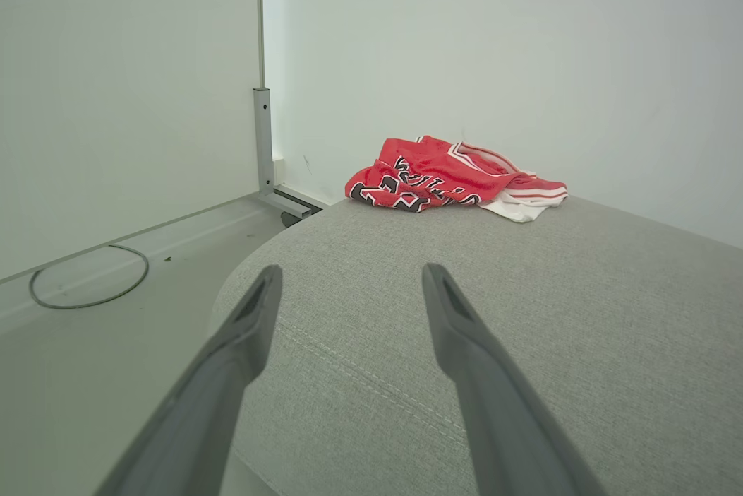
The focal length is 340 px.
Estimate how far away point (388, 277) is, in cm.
32.5
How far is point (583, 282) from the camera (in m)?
0.32
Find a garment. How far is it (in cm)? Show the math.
Location: (427, 172)
Opposite edges: (364, 168), (565, 187)
Size in the image = sqrt((565 - 364)**2 + (187 - 168)**2) = 202 px
True size ~ 27.9 cm
Distance from the camera = focal length * true size / size in the image = 340 * 27.9 / 202 = 47.0 cm
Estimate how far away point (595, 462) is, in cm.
21.1
